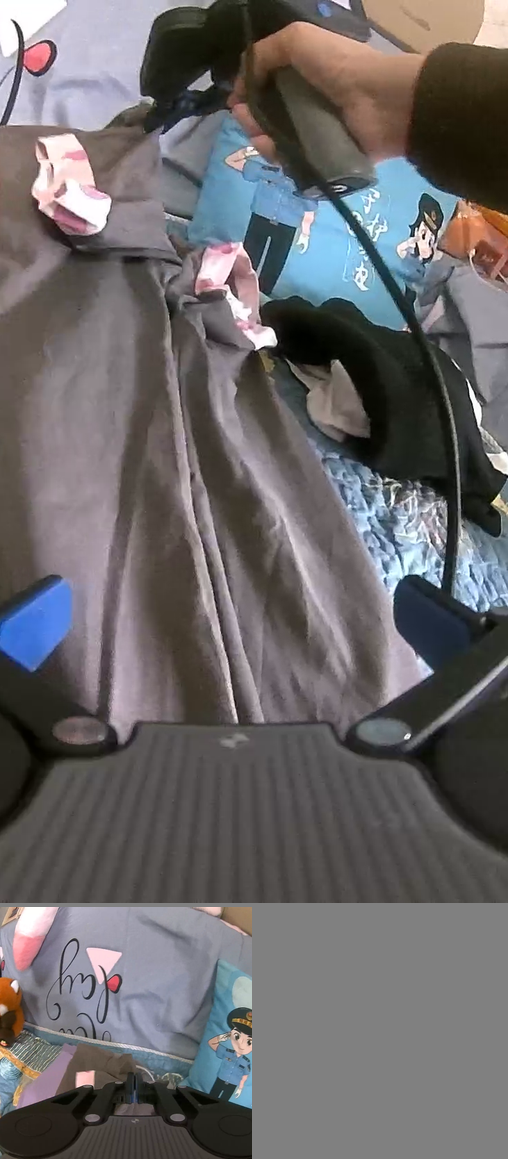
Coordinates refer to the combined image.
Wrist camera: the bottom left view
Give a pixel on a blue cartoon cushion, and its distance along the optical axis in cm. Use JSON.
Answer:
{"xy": [242, 1043], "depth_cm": 23.8}

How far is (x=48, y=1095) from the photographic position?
23.3 cm

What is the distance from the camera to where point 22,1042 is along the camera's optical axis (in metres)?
0.41

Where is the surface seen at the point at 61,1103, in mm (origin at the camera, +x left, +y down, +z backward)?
(38, 40, -71)

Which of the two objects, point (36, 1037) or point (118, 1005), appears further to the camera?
point (36, 1037)

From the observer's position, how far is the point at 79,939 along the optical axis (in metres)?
0.34

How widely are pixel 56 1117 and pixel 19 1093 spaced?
37.6 centimetres

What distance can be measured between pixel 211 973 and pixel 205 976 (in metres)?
0.02

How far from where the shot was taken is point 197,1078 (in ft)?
0.99

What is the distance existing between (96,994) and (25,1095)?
31.0 cm

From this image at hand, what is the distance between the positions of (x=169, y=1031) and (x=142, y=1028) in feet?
0.24

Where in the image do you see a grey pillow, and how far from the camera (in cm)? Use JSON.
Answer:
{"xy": [145, 984], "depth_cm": 34.6}

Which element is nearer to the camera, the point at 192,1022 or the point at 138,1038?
the point at 192,1022

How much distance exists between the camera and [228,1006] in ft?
0.85

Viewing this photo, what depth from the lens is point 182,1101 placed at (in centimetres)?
7.2

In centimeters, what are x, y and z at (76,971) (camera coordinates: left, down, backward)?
(14.4, -17.8, -37.6)

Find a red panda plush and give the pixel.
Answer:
[1, 1009]

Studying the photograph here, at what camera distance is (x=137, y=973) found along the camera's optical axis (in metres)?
0.34

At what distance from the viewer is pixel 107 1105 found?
0.07 meters

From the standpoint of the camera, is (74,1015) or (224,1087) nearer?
(224,1087)
